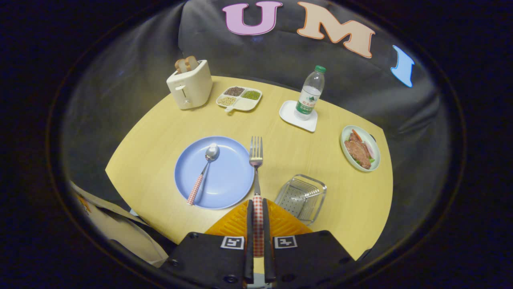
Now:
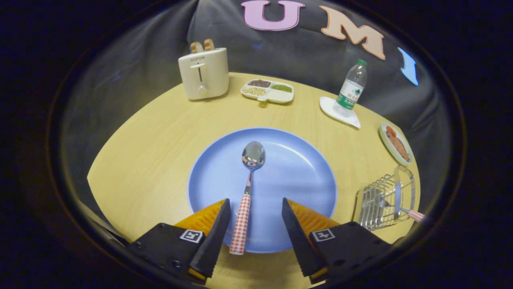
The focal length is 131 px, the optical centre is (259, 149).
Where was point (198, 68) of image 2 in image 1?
[181, 89]
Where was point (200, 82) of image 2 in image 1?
[184, 97]
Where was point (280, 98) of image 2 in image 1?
[244, 107]
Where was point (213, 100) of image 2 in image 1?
[196, 109]
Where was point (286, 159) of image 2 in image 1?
[230, 158]
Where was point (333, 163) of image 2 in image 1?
[268, 162]
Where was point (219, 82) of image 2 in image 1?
[199, 95]
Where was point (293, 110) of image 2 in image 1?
[253, 117]
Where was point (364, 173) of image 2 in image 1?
[297, 173]
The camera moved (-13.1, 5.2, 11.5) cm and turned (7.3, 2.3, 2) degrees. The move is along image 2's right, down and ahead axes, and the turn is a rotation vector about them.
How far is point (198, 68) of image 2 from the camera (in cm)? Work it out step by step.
In image 1: (181, 89)
Lens distortion: too large to triangulate
Depth by eye ≈ 24.0 cm
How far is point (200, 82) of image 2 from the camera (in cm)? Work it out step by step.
In image 1: (184, 97)
Lens distortion: too large to triangulate
Depth by eye ≈ 28.1 cm
